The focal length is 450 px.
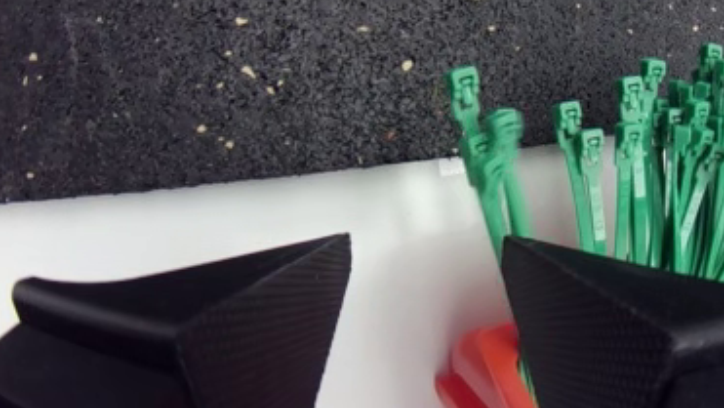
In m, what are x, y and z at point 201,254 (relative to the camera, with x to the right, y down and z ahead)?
(-0.069, 0.023, 0.182)

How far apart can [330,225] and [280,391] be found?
11.3 centimetres

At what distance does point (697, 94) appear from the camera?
122 millimetres

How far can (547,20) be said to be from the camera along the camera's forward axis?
7.15 inches

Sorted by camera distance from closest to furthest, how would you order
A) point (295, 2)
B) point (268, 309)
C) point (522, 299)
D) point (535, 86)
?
point (268, 309) → point (522, 299) → point (295, 2) → point (535, 86)

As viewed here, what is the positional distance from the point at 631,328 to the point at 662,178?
0.357ft

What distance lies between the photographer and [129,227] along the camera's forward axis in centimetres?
17.5

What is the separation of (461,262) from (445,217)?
2.4 cm

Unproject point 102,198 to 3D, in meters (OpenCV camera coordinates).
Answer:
(-0.112, 0.002, 0.168)

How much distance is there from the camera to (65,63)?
15.2 centimetres

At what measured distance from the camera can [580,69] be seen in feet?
0.616

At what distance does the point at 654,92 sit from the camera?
0.413 ft

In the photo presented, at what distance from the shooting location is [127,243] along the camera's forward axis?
0.176 m

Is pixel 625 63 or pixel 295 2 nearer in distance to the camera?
pixel 295 2

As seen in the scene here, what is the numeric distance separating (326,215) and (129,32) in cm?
11.4

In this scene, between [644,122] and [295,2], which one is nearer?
[644,122]

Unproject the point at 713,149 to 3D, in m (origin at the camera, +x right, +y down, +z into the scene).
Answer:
(0.120, -0.014, 0.117)

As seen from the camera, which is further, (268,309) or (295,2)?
(295,2)

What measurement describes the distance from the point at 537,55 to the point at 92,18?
200 mm

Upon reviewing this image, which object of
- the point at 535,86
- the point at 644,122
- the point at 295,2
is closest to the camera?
the point at 644,122

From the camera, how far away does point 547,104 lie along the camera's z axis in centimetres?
18.8

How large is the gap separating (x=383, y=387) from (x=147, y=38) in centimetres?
18.9

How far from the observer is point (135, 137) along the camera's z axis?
0.162 metres
